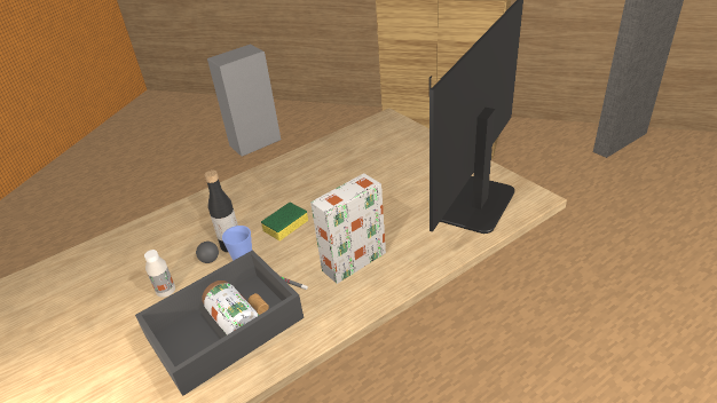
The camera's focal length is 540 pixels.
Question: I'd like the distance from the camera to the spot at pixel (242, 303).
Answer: Roughly 1.2 m.

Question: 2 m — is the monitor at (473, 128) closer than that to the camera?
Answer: Yes

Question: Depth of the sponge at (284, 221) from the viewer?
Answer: Somewhere near 1.4 m.

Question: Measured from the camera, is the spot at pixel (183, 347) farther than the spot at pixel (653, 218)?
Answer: No

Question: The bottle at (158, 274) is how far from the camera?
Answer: About 1.3 m.

